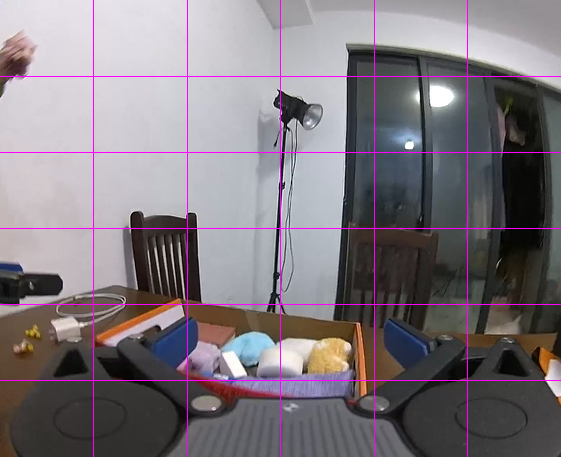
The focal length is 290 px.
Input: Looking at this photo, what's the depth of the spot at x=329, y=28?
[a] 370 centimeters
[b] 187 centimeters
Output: b
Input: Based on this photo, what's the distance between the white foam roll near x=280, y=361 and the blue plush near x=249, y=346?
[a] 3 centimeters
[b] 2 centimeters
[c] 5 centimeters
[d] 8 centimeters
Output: d
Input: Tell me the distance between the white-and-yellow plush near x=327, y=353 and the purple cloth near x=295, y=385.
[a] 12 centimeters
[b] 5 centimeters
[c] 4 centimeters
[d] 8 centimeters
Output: d
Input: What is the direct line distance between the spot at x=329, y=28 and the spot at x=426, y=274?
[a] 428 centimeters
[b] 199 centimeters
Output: b
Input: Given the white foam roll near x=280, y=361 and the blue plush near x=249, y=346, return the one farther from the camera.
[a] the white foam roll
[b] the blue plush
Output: b
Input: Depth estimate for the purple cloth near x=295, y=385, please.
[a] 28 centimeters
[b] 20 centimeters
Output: a
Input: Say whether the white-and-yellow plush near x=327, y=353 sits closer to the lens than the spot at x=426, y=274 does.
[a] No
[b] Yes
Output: b
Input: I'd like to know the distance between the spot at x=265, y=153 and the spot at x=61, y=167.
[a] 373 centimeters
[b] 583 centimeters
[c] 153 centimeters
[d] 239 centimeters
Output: c
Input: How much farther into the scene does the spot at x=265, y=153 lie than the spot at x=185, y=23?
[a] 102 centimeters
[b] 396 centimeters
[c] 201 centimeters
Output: a
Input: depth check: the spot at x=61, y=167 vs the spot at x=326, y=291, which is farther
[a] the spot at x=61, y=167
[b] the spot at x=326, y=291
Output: b
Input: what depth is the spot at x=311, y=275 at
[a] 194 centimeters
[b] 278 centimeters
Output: a
